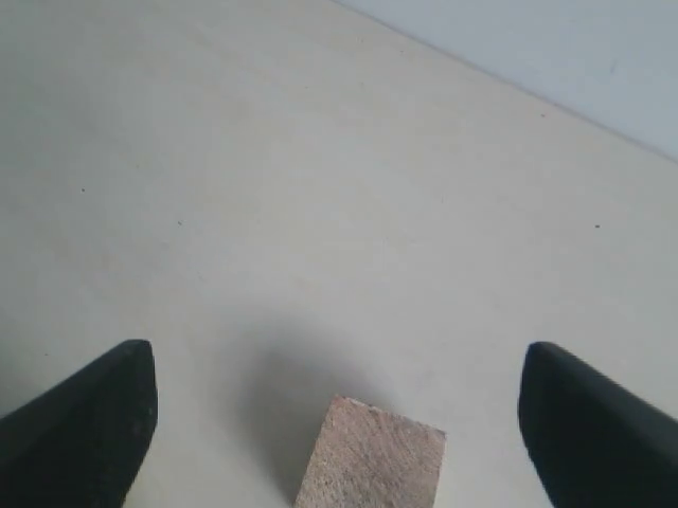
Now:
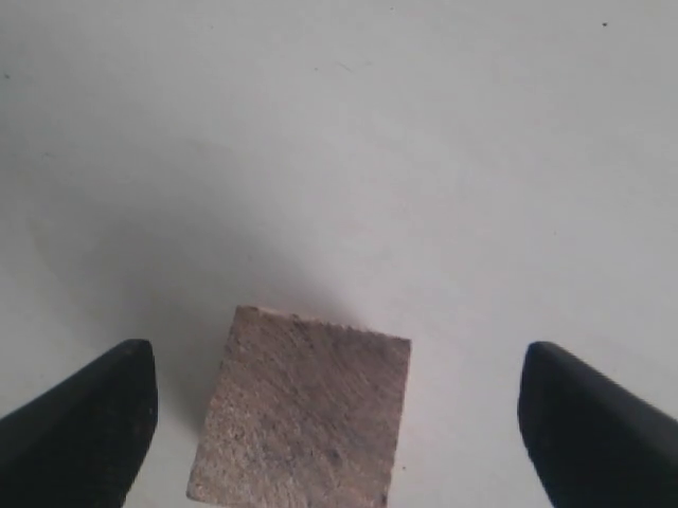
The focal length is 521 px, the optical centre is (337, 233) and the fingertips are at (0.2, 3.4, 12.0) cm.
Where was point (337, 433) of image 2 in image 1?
[393, 490]
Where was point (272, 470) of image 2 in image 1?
out of view
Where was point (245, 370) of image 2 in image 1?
[335, 438]
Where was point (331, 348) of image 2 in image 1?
[392, 430]
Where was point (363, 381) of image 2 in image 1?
[413, 456]
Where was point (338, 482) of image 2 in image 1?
out of view
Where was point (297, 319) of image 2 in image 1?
[371, 408]
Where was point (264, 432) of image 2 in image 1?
[345, 482]
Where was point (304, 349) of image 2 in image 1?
[375, 429]
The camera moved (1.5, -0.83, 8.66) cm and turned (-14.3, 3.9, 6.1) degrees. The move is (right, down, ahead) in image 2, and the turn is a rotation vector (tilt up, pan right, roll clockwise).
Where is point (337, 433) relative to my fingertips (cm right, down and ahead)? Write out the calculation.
Same point in image 1: (393, 490)
Lens distortion: small
With the camera's turn undone = (393, 490) rotated by (14.3, -3.9, -6.1) degrees = (372, 338)
Parallax in y = 338 - 433 = -95 px
Pixels from centre = 338 - 233 = 105 px
Depth = (focal length * move down - pixels from centre * move ahead) / parallax = (521 * (-0.83) - 105 * 8.66) / (-95) = (-432.43 - 909.3) / (-95) = -1341.73 / (-95) = 14.1 cm
Right of the camera = (x - centre x) * depth / focal length = (337 - 337) * 14.1 / 521 = 0.0 cm
Down from the camera = (y - centre y) * depth / focal length = (433 - 233) * 14.1 / 521 = 5.4 cm
Offset = (right, down, depth) - fingertips = (0.0, 5.4, 14.1) - (0.2, 3.4, 12.0) = (-0.2, 2.0, 2.1) cm
Would the fingertips close on that exact spot? no
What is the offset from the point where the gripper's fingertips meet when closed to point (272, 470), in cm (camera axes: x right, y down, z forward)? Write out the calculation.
Same point in image 1: out of view, so can't triangulate
Depth ~ 13.5 cm
Right of the camera = (x - centre x) * depth / focal length = (272 - 337) * 13.5 / 521 = -1.7 cm
Down from the camera = (y - centre y) * depth / focal length = (470 - 233) * 13.5 / 521 = 6.1 cm
Offset = (right, down, depth) - fingertips = (-1.7, 6.1, 13.5) - (0.2, 3.4, 12.0) = (-1.9, 2.7, 1.5) cm
Would the fingertips close on that exact spot? no
